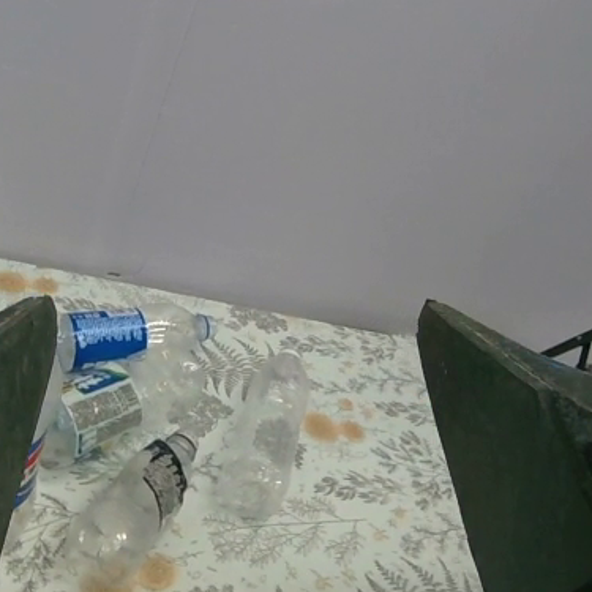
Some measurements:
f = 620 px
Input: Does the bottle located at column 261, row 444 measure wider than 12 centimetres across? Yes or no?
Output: no
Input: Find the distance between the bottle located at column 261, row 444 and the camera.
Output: The depth is 64.2 centimetres.
